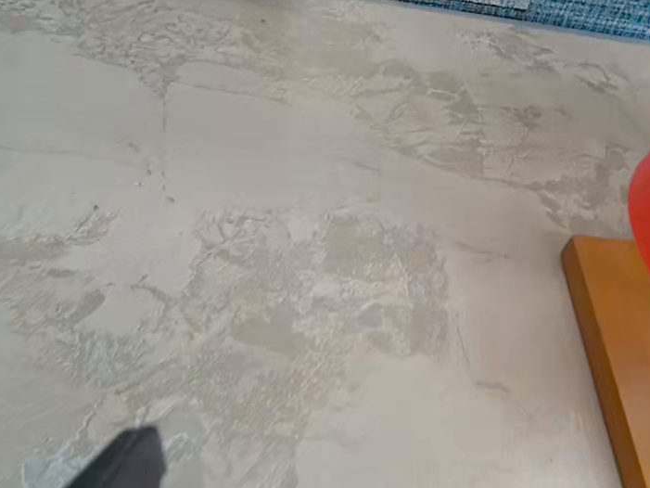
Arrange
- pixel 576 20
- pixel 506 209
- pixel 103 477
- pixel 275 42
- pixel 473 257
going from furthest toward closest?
pixel 576 20, pixel 275 42, pixel 506 209, pixel 473 257, pixel 103 477

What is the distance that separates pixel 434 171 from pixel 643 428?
0.609ft

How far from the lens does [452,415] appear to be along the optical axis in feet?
1.076

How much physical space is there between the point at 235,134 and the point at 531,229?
0.201m

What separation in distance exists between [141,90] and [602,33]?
17.19 inches

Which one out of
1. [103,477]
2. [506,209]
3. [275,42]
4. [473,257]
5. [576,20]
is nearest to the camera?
[103,477]

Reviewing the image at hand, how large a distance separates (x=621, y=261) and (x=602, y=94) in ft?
0.621

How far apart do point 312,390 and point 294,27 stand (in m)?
0.271

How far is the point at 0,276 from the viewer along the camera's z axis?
0.332 m

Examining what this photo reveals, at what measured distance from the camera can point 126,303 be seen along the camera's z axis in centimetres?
33.4

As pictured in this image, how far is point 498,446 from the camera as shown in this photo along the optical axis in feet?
1.060

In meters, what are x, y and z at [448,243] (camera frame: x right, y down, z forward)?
(0.076, -0.002, 0.384)

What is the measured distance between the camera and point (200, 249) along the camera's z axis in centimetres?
35.7

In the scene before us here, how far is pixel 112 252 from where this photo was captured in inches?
13.69

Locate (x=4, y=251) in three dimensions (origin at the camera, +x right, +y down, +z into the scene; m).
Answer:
(-0.156, -0.001, 0.339)

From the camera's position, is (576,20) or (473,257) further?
(576,20)

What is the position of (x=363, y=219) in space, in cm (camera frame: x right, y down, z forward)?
(2.5, -1.6, 38.5)

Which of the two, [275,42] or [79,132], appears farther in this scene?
[275,42]

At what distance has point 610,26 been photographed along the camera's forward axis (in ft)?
1.921

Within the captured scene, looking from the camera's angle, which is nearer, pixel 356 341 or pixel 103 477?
pixel 103 477

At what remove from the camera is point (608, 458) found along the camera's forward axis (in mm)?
327

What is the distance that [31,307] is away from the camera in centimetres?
32.6

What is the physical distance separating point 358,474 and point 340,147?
18.8 cm
